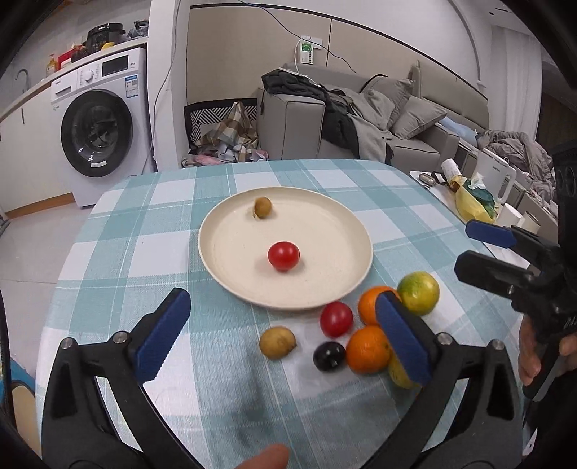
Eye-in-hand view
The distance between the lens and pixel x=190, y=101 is 129.9 cm.
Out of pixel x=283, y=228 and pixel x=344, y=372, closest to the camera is pixel x=344, y=372.
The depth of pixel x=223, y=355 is 15.8 cm.
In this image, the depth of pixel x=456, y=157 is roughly 125.2 cm.
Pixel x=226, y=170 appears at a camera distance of 41.5 cm.
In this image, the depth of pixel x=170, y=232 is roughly 26.7 cm.
